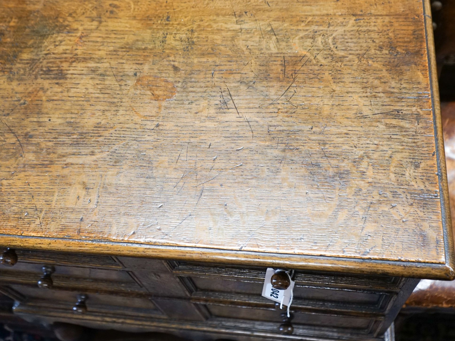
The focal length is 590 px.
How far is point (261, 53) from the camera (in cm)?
68.7
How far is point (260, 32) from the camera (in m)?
0.704
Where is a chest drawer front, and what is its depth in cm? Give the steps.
Position in the image: (298, 278)
Opposite edges: (172, 267), (402, 286)
Size in pixels = √((402 - 172)² + (286 - 267)²) = 231 px
Physical size ≈ 26.1 cm
Depth = focal length · physical size / size in pixels = 590 · 26.1 / 231 = 66.7 cm
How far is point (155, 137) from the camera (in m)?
0.649
